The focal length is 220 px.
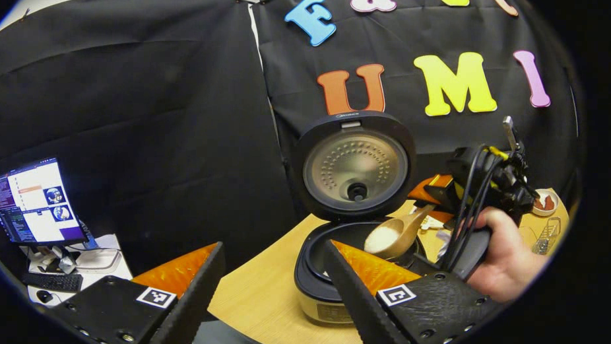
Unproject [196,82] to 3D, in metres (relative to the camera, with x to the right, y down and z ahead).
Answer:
(-0.456, -0.426, 0.729)

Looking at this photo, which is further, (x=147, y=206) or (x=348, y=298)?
(x=147, y=206)

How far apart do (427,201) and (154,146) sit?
0.863m

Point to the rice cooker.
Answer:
(315, 268)

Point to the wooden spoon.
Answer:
(394, 234)

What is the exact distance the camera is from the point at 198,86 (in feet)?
2.438

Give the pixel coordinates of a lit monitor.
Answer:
(35, 201)

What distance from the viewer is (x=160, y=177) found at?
69.2 centimetres

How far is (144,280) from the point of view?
71 millimetres

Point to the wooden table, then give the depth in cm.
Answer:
(260, 303), 40.4 cm

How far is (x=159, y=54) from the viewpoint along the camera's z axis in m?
0.565

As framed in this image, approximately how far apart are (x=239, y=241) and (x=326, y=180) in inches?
31.01

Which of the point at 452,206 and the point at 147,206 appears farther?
the point at 147,206

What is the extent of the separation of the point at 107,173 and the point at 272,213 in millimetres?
843

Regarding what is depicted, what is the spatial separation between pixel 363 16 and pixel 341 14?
11.9 centimetres

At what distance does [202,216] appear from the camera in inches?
33.22

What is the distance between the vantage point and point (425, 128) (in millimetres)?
737

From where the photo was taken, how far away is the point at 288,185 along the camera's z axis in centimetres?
117.5

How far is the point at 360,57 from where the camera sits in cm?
78.4

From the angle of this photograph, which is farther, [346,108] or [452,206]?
[346,108]

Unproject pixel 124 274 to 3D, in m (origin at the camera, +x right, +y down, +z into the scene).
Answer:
(-0.695, 0.508, 0.508)
